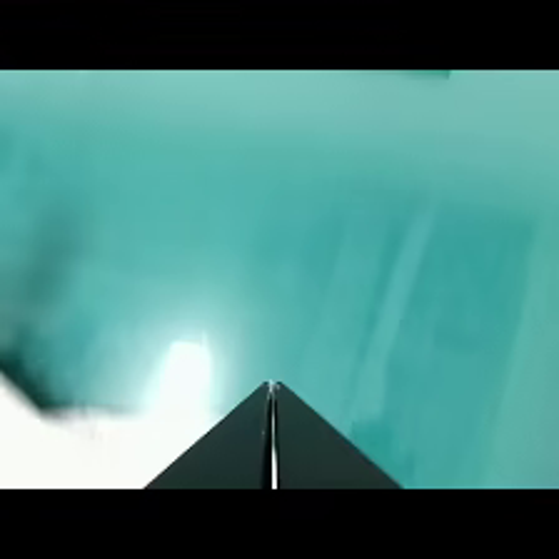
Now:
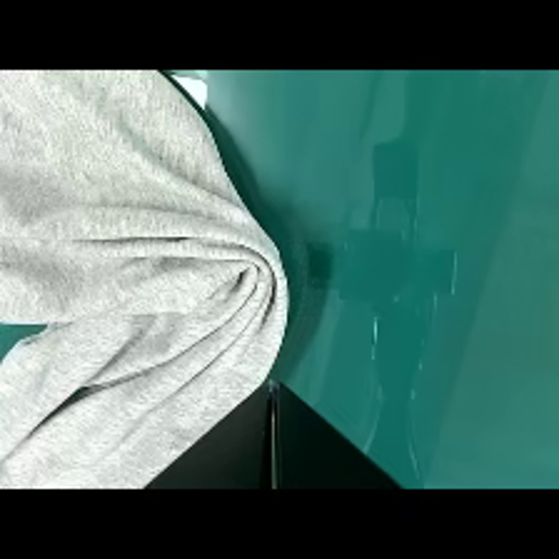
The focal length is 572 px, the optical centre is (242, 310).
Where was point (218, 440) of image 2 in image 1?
on the gripper
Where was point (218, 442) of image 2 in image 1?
on the gripper
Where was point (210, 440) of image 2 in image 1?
on the gripper
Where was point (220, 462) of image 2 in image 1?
on the gripper
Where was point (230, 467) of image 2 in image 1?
on the gripper
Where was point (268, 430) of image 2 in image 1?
on the gripper
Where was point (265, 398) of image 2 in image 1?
on the gripper
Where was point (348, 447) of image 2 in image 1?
on the gripper
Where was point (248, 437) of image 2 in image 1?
on the gripper
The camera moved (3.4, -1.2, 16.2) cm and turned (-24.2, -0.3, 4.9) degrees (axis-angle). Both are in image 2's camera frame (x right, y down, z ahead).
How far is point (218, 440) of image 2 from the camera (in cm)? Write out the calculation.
Same point in image 1: it moves with the camera, so can't triangulate
Depth ≈ 12.6 cm
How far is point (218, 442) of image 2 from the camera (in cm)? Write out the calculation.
Same point in image 1: it moves with the camera, so can't triangulate
Depth ≈ 12.4 cm
